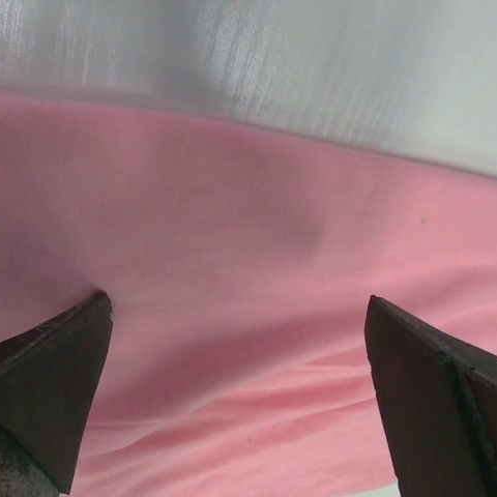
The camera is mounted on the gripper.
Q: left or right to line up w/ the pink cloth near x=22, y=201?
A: Left, that's it.
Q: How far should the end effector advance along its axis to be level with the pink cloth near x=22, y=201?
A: That'd be 0.8 centimeters.
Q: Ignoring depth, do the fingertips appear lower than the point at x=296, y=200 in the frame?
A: Yes.
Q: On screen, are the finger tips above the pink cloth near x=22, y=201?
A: No.
